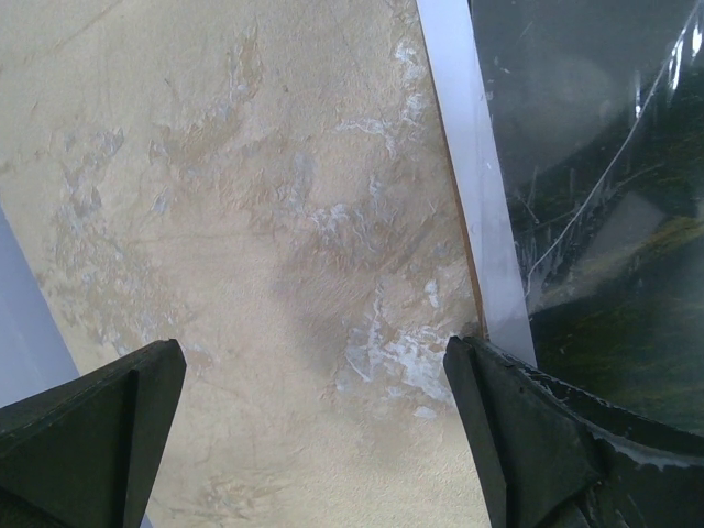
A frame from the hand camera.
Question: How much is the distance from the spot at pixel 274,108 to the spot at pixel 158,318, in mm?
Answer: 122

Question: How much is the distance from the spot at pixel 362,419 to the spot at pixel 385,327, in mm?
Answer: 43

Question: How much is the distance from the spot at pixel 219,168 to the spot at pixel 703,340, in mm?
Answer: 161

